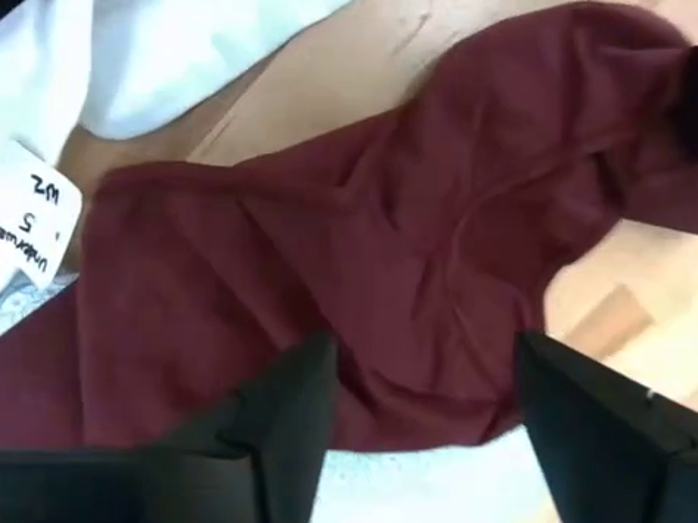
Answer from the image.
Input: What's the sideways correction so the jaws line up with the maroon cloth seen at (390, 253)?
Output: 0.006 meters left
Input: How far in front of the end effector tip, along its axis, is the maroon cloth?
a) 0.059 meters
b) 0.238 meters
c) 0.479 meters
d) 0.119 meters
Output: a
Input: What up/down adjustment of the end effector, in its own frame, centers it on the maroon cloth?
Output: 0.005 meters up
